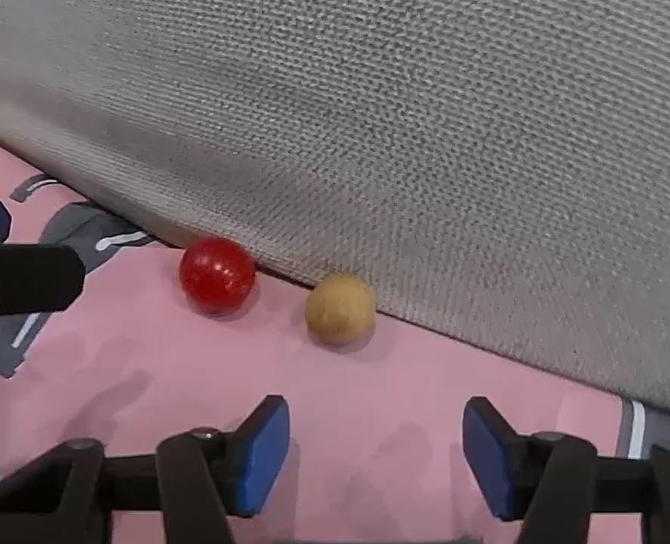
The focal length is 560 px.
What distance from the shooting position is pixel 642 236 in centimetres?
14.3

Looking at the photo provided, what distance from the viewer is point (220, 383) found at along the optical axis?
0.20m

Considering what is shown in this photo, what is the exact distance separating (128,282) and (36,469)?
0.478ft

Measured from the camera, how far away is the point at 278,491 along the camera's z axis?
178 mm

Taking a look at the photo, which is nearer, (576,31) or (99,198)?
(576,31)

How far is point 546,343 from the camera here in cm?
18.2

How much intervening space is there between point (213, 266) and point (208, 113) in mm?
57

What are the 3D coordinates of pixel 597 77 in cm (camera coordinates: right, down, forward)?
(6.4, -4.9, 12.3)

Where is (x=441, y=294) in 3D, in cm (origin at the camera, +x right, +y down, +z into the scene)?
(3.6, 0.8, 18.8)

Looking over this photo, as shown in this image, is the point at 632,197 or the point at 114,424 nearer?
the point at 632,197

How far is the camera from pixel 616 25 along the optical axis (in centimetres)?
11.4

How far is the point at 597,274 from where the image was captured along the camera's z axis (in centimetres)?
15.7

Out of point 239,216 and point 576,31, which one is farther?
point 239,216

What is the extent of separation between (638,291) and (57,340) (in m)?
0.21

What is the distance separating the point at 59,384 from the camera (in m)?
0.19

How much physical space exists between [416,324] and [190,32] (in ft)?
0.42

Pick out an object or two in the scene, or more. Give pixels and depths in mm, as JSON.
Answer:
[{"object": "grey sofa cushion", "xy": [500, 33], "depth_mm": 127}, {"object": "small red round fruit", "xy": [216, 273], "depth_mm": 203}, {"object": "pink mat", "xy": [432, 394], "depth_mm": 195}, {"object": "small tan round fruit", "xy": [340, 309], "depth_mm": 194}]

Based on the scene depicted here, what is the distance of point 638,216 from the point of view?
0.14 meters
